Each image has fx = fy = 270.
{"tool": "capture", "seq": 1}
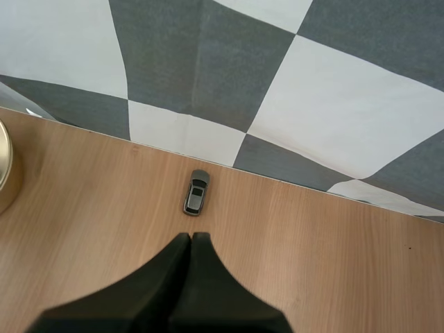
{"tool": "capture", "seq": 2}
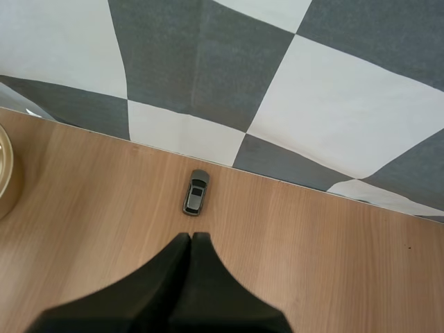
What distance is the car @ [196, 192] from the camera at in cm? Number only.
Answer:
37
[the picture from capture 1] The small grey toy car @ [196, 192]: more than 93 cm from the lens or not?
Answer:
No
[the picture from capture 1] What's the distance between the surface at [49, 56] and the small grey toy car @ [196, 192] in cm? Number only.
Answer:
23
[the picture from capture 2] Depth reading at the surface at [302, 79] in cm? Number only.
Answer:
24
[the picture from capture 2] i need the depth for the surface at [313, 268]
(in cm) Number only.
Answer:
39
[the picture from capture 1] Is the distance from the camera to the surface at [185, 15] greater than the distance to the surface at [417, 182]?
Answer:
No
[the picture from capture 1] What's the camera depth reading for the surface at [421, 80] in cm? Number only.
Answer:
21
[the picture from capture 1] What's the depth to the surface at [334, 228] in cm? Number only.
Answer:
41
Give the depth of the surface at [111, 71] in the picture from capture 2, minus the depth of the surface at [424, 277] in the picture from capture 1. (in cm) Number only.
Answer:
-11
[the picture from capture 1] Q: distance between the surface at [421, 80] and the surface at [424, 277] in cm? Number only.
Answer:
35
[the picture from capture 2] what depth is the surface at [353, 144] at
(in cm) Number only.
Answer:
29
